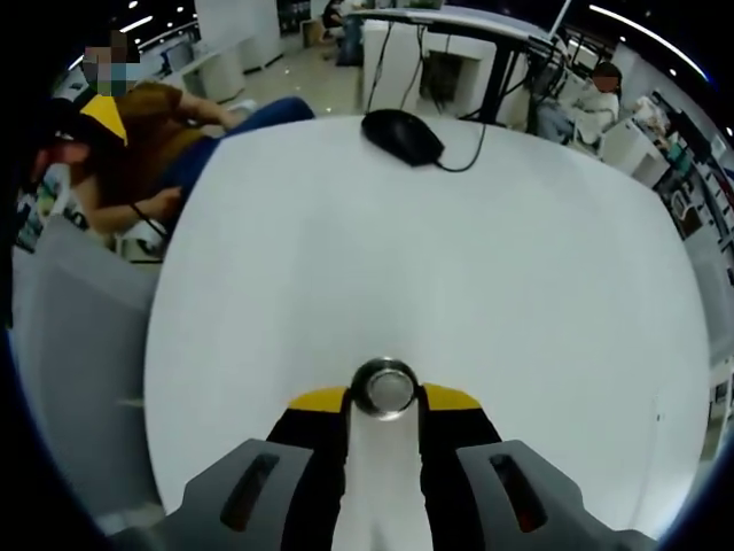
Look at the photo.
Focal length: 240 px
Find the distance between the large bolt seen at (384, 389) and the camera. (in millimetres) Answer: 120 mm
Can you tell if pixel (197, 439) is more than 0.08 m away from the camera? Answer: Yes
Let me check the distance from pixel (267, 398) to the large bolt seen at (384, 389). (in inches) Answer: 3.3 in
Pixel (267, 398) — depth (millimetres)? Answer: 140 mm
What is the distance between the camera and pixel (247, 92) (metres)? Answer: 2.151 m
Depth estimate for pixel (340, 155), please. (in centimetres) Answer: 24.4 cm
